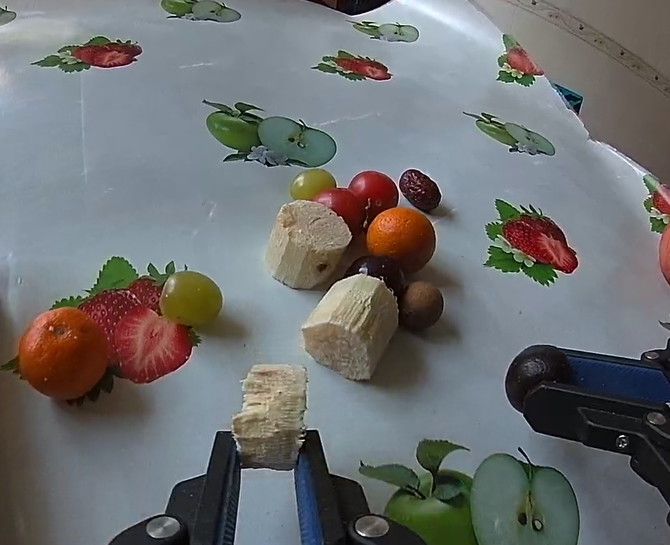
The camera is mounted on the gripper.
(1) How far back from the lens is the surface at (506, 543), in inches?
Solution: approx. 5in
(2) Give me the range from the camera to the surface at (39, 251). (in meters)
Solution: approx. 0.18m
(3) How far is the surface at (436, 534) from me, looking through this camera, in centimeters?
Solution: approx. 13cm
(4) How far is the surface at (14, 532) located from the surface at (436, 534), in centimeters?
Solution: approx. 15cm
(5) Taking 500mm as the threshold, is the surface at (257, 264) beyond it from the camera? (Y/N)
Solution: N
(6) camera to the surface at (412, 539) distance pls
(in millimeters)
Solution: approx. 68mm
